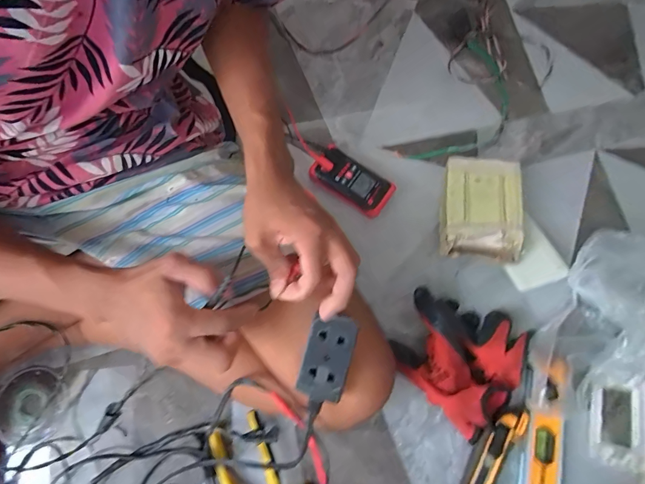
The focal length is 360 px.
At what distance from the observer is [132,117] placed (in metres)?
0.361

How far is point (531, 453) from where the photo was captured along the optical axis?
1.498 ft

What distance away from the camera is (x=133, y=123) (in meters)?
0.363

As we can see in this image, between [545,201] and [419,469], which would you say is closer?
[419,469]

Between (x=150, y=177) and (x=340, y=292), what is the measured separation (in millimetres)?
238

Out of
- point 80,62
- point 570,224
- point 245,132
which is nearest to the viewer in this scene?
point 80,62

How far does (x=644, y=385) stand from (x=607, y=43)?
53.1cm

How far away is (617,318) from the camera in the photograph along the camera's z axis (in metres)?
0.456

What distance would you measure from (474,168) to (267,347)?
370mm

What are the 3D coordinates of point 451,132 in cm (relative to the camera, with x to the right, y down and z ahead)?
(20.3, -17.7, 59.5)

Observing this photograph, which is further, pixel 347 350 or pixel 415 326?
pixel 415 326

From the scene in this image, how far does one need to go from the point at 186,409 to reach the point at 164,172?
30.1cm

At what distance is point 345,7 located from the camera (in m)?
0.635

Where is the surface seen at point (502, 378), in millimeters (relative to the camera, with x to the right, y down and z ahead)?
(208, 160, 448)

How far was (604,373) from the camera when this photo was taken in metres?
0.492

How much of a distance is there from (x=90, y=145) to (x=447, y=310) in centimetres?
45.6

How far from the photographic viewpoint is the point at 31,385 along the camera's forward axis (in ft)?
1.442

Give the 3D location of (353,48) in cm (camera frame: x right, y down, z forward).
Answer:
(5.2, -33.8, 62.9)

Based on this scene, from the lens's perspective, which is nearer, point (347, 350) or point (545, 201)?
point (347, 350)

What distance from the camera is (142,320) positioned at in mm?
285

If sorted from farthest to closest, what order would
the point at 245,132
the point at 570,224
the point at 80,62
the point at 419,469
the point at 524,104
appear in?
the point at 524,104 > the point at 570,224 > the point at 419,469 > the point at 245,132 > the point at 80,62

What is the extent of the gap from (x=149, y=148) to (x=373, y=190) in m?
0.307

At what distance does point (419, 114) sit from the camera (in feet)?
2.019
